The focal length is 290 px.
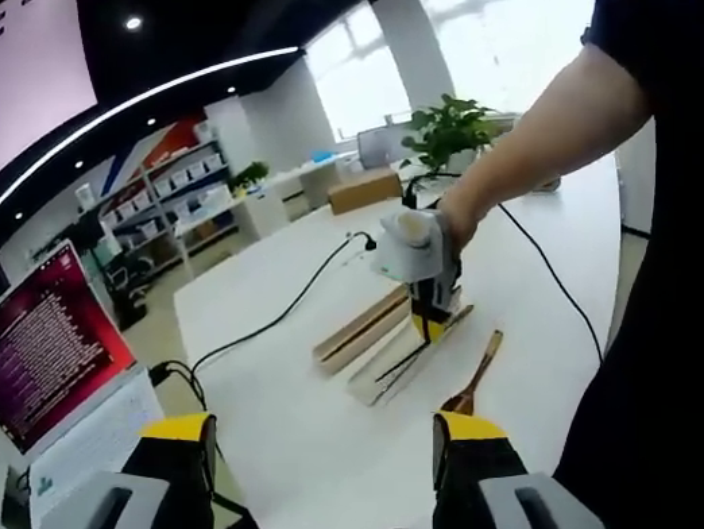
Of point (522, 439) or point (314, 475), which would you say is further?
point (314, 475)

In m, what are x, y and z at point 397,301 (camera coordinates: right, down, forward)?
(0.081, 0.066, 0.502)

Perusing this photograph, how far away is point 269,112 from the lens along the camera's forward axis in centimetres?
530.5

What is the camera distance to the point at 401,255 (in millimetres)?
266

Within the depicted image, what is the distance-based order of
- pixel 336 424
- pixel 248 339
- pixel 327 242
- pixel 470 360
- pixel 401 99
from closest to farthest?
pixel 336 424
pixel 470 360
pixel 248 339
pixel 327 242
pixel 401 99

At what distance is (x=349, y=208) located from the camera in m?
1.121

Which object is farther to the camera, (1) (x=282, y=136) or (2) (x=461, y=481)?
(1) (x=282, y=136)

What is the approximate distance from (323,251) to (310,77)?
4492 mm

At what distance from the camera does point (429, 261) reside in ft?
0.887

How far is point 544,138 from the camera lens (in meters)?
0.216

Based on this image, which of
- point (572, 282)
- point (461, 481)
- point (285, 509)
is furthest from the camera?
point (572, 282)

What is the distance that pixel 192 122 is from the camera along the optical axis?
4.535 metres

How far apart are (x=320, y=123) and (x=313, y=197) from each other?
1.651 metres

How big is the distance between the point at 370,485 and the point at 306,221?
1050 mm

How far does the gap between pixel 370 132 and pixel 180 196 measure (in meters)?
3.793

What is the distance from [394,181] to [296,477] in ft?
3.426

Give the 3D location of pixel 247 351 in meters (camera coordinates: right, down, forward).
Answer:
(-0.206, 0.170, 0.517)

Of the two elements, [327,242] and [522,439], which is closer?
[522,439]

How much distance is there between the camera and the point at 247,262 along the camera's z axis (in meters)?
0.972

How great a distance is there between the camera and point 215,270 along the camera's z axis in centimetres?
102.9

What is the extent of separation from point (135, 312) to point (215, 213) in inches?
75.87

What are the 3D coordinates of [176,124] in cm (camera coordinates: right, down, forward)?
(-341.5, -286.6, 437.4)

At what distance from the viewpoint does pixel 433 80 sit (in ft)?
7.792
